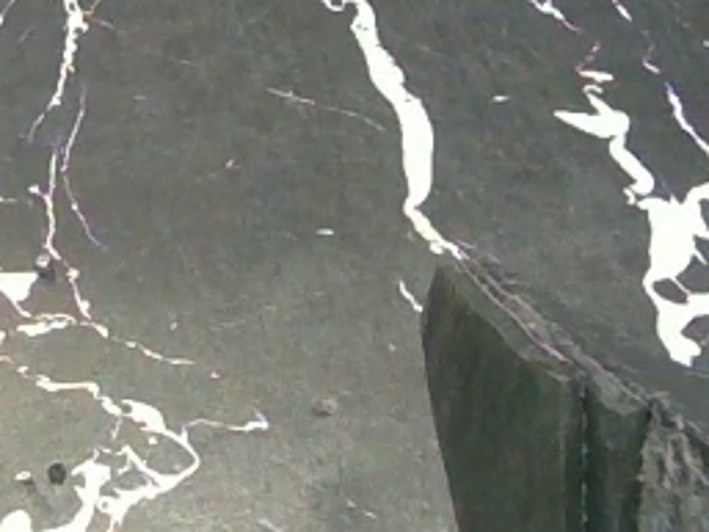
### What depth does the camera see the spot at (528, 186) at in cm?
23.2

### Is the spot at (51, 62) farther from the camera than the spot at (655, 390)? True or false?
true

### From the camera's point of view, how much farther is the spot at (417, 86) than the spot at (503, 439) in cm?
11.2

